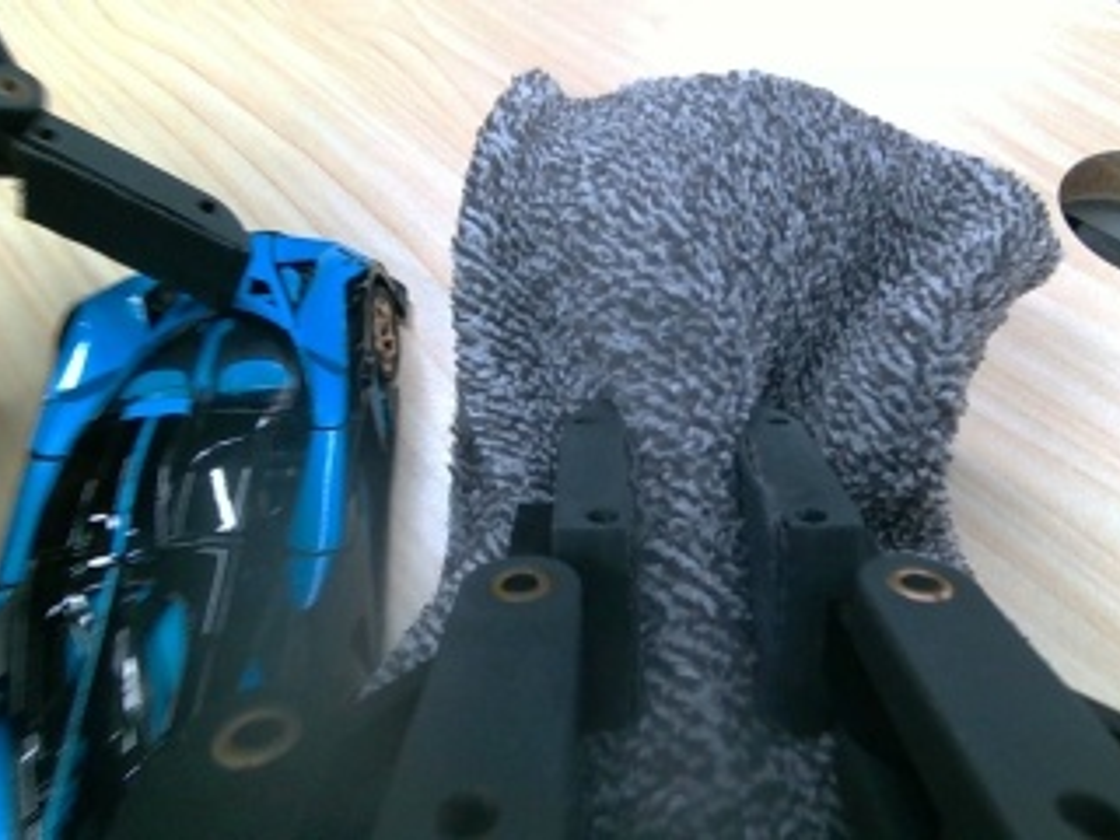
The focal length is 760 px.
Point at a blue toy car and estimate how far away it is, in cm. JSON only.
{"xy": [173, 645], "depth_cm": 11.5}
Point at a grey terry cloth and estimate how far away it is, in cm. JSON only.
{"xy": [729, 250], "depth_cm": 8.9}
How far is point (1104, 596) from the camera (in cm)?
14.4
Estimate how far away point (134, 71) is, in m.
0.243
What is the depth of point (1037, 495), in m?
0.156
